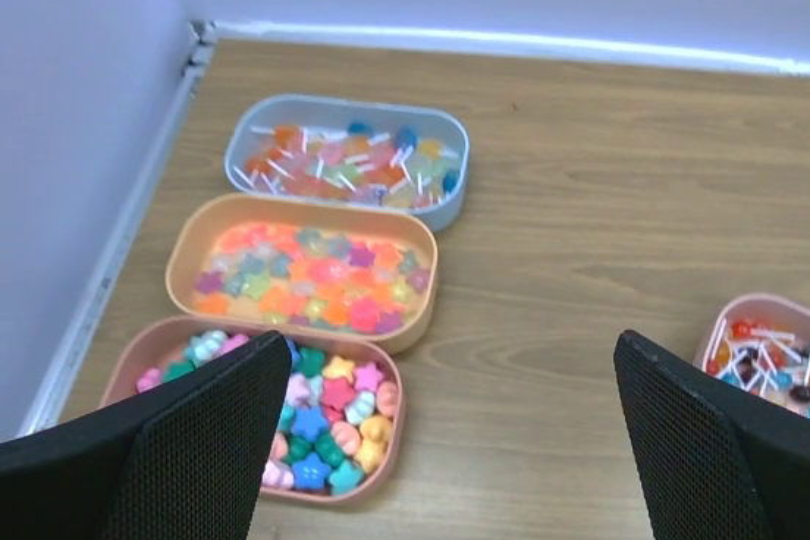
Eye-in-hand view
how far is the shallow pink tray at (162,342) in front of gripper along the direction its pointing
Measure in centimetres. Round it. About 13 cm.
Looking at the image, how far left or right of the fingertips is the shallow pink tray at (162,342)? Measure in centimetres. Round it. From here, 21 cm left.
